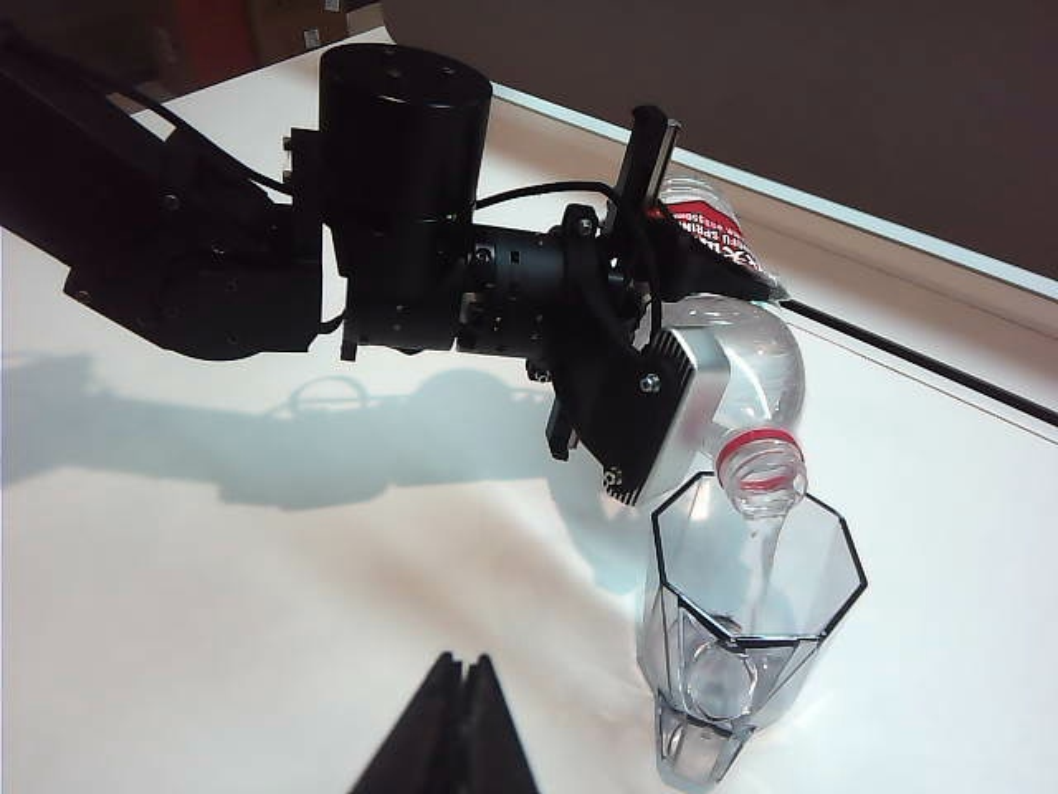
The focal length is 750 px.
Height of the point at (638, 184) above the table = 19.4 centimeters
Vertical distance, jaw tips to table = 25.6 centimeters
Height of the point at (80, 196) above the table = 20.7 centimeters
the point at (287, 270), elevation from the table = 17.2 centimeters
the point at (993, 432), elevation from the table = 0.0 centimeters
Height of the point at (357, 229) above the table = 19.0 centimeters
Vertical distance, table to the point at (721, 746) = 2.0 centimeters
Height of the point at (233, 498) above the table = 0.0 centimeters
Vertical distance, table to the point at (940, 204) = 4.9 centimeters
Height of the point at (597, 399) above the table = 14.1 centimeters
